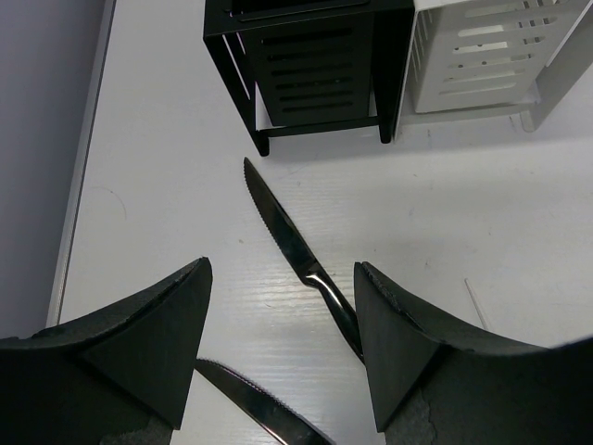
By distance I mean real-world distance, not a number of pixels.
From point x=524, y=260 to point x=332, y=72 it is 18.5 cm.
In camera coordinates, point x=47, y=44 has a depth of 35.9 cm.
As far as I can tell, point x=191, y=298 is 12.4 cm from the camera.
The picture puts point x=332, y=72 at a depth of 22.7 cm.
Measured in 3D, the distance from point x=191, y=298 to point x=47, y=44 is 37.8 cm.
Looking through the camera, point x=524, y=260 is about 25.1 cm away.
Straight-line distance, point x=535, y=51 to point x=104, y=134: 35.0 cm.
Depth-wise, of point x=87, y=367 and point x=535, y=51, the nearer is point x=87, y=367.
